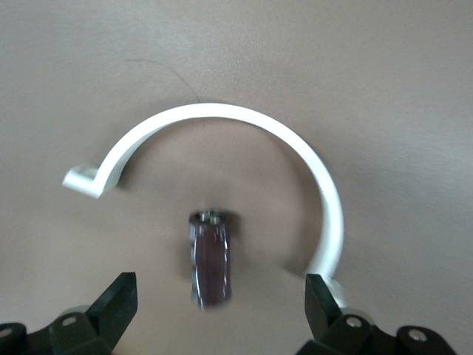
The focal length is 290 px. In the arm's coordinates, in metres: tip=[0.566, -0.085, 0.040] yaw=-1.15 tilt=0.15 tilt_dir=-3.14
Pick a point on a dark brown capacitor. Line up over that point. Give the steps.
Dark brown capacitor: at (209, 234)
Going straight down, the gripper lands at: (225, 265)
Offset right in the image ≈ -0.009 m
Offset up in the image ≈ 0.023 m
Image right, in the arm's axes = (cos(yaw), sin(yaw)) = (cos(-1.15), sin(-1.15)) = (0.408, -0.913)
Image up, in the arm's axes = (-sin(yaw), cos(yaw)) = (0.913, 0.408)
Move = offset right × image right + offset up × image up = -0.009 × (0.408, -0.913) + 0.023 × (0.913, 0.408) = (0.017, 0.018) m
New position = tip + move = (0.566, -0.085) + (0.017, 0.018) = (0.583, -0.067) m
Length of the move = √(0.017² + 0.018²) = 0.025 m
Lined up to begin with (within 0.02 m)? 0.025 ≥ 0.02, so no
